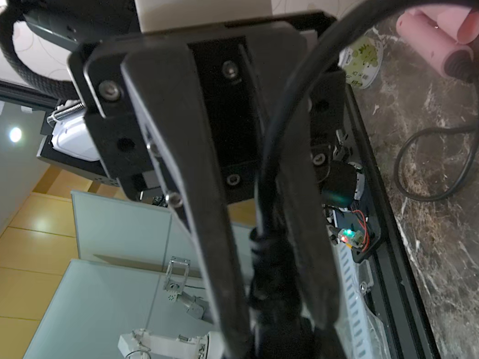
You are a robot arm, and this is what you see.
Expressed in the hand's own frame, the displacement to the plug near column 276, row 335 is 0.2 centimetres left, 1.6 centimetres up and 1.1 centimetres back.
